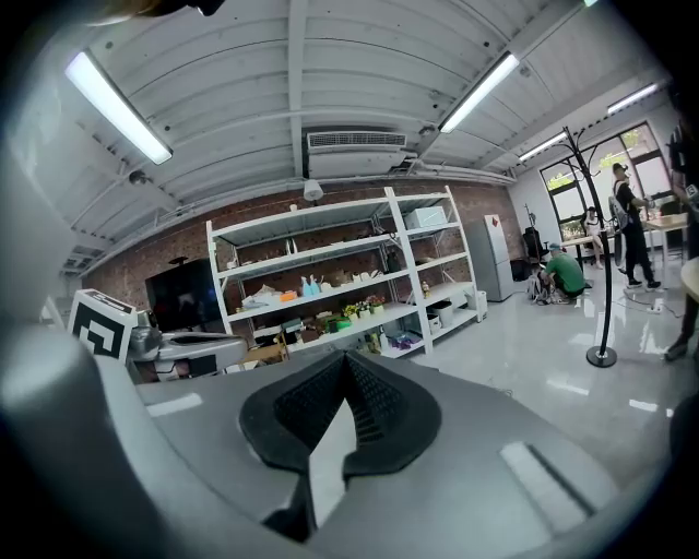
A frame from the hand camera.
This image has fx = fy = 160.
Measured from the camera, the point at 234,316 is 4 ft away.
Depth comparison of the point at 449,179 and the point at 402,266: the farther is the point at 449,179.
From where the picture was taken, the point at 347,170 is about 7 ft away.
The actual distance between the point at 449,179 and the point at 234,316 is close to 14 ft.
